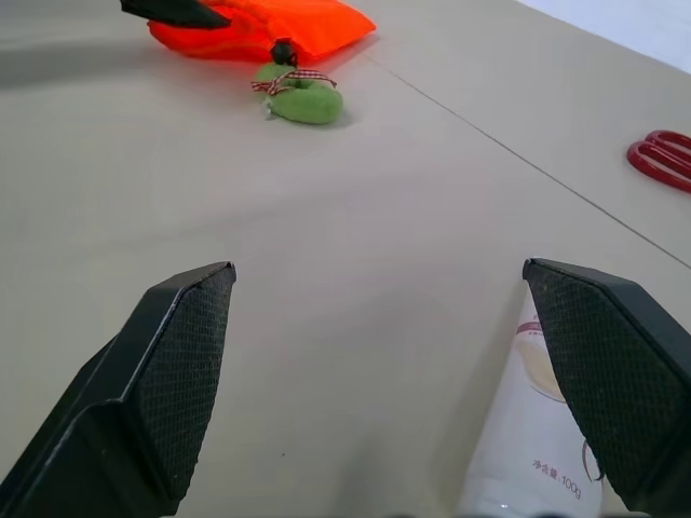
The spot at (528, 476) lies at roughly 14.1 cm from the camera.
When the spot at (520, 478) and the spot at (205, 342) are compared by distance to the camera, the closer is the spot at (205, 342).
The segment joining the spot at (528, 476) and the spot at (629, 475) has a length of 8.7 cm.
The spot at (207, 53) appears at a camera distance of 37.0 cm.
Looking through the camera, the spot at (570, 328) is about 8.2 cm away.
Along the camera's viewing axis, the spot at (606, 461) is 7.1 cm out.
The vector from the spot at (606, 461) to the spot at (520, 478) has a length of 8.1 cm.
